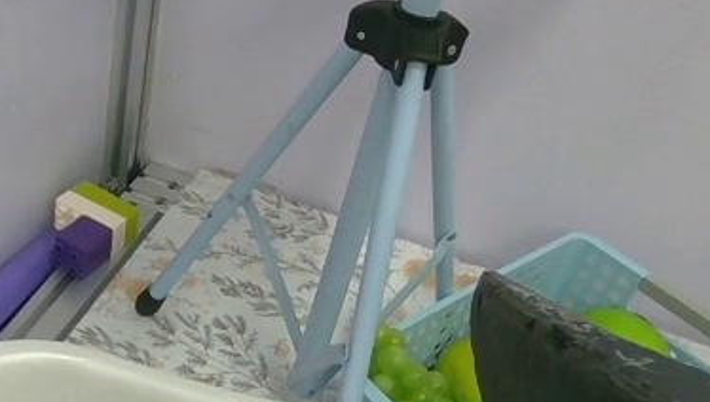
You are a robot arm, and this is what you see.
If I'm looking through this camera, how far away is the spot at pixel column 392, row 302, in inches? around 27.1 in
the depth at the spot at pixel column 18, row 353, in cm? around 37.1 cm
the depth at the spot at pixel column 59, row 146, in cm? around 67.1 cm
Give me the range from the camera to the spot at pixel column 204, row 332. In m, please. around 0.622 m
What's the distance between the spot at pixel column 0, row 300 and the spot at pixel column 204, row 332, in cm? around 16.0 cm
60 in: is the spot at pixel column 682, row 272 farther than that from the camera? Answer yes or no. no
